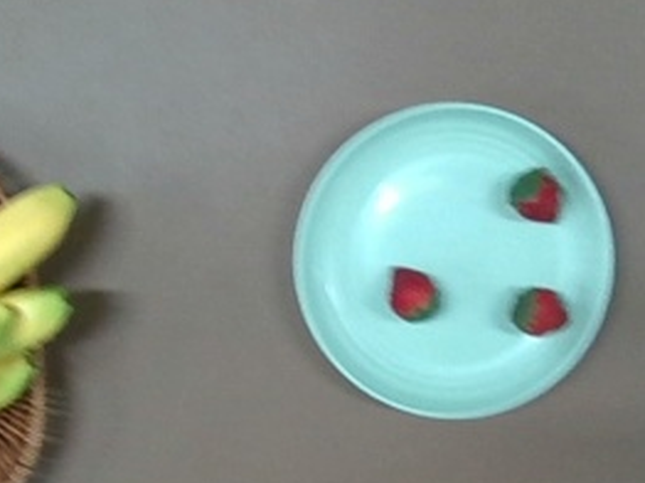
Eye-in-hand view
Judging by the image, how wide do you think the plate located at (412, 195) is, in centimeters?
Around 20.3cm across.
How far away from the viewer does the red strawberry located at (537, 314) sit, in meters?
Roughly 0.599m from the viewpoint.
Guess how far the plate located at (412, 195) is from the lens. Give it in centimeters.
Close to 61.8cm.
